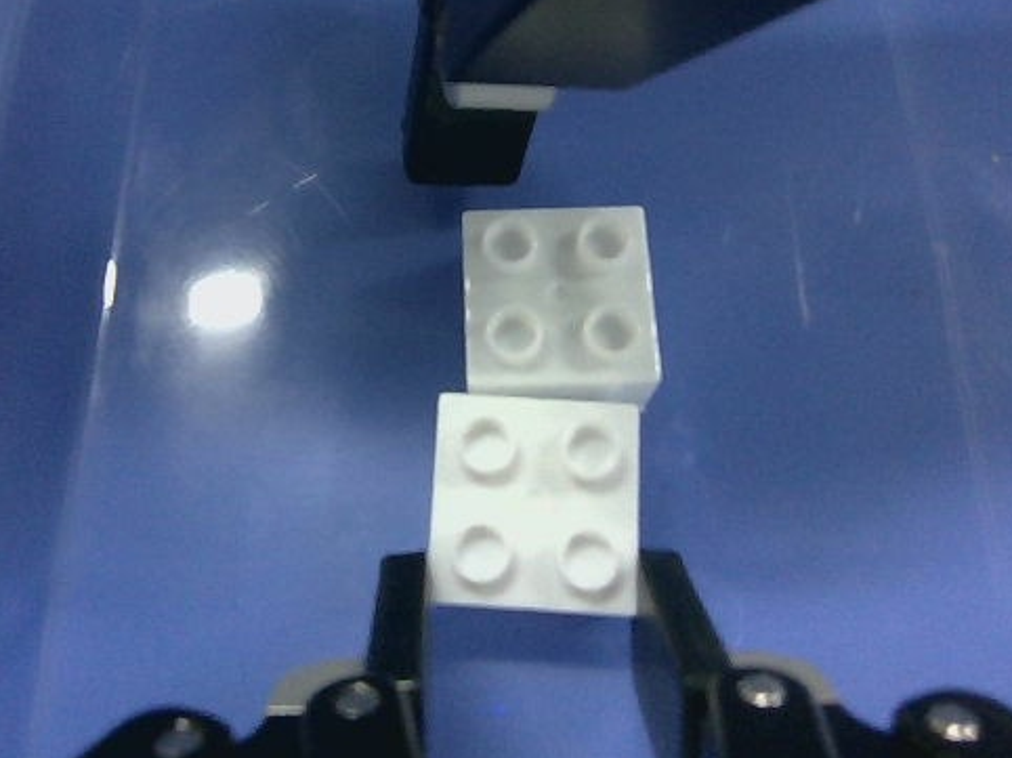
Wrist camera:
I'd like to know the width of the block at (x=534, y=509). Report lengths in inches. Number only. 1.2
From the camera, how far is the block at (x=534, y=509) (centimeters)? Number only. 14.9
